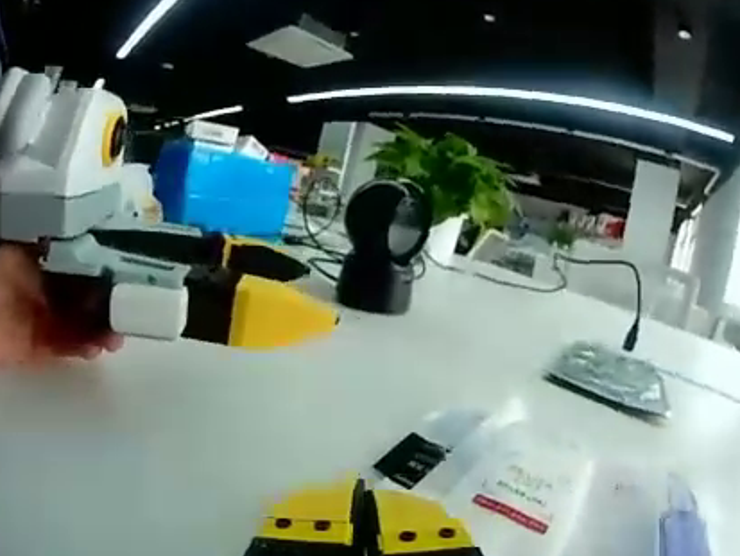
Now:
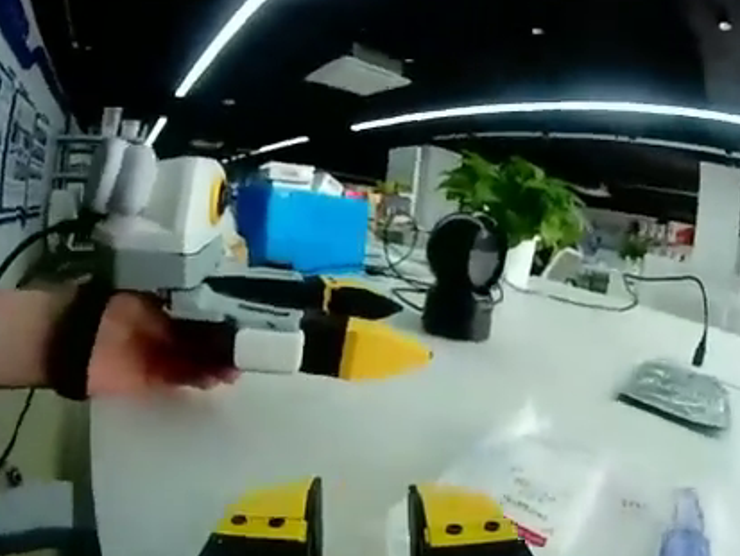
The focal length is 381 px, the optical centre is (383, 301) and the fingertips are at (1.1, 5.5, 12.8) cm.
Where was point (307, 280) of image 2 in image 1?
[205, 236]
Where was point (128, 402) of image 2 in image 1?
[15, 376]
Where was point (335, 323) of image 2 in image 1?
[226, 281]
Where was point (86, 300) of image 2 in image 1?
out of view
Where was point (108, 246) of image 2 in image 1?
out of view
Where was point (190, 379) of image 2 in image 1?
[74, 347]
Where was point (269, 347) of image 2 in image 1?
[148, 306]
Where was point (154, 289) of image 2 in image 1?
[36, 239]
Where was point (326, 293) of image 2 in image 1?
[226, 250]
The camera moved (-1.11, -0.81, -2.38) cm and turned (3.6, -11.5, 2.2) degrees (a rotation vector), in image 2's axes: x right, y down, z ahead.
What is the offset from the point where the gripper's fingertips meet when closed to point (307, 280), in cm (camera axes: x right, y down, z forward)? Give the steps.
Match in image 1: (205, 236)
Lens distortion: too large to triangulate
Depth ≈ 24.4 cm
Right of the camera = (x - centre x) * depth / focal length = (307 - 383) * 24.4 / 381 = -4.9 cm
Down from the camera = (y - centre y) * depth / focal length = (280 - 301) * 24.4 / 381 = -1.3 cm
Offset = (right, down, depth) - fingertips = (-4.9, -1.3, 24.4) - (1.1, 5.5, 12.8) = (-6.0, -6.8, 11.6) cm
If I closed now, would that point be between the fingertips? no
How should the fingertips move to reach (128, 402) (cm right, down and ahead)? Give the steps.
Match in image 1: (15, 376)
Lens distortion: too large to triangulate
Depth ≈ 19.1 cm
Right of the camera ≈ -15.8 cm
Down from the camera ≈ 6.3 cm
Offset = (right, down, depth) - fingertips = (-15.8, 6.3, 19.1) - (1.1, 5.5, 12.8) = (-16.9, 0.8, 6.3) cm
If I closed now, would that point be between the fingertips? no
